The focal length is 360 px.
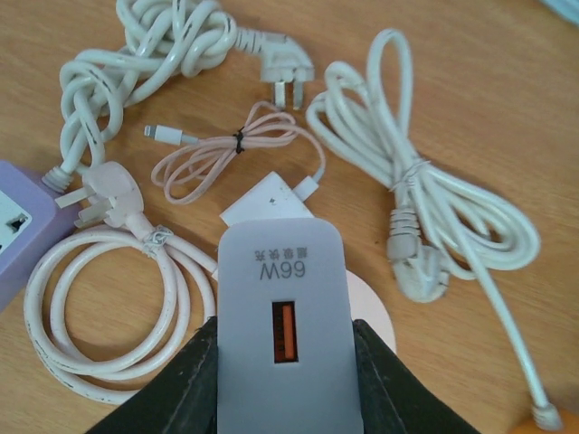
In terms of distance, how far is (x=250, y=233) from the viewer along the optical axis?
0.263 feet

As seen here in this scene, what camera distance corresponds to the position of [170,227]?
0.23 metres

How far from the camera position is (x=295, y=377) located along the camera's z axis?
7.1cm

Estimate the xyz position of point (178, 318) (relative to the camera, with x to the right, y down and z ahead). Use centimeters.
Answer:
(-6.5, 6.2, 21.1)

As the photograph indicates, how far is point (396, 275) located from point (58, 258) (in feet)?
0.65

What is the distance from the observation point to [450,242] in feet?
0.72

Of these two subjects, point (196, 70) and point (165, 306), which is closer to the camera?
point (165, 306)

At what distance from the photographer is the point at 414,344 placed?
0.745ft

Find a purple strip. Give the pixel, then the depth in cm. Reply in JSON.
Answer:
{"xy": [14, 226], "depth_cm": 18.9}

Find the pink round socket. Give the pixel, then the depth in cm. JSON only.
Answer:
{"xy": [373, 312], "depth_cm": 20.0}

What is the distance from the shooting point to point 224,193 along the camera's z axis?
23.1 cm

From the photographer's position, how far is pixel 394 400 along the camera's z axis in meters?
0.06

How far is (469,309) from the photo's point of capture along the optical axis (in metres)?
0.23

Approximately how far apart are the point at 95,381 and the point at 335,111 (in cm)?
22.0

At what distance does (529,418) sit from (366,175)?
18.8cm

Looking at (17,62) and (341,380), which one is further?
(17,62)

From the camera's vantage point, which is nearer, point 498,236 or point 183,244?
point 183,244

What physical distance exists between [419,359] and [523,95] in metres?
0.20

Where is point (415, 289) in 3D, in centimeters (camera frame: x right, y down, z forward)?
(7.4, 4.3, 20.3)
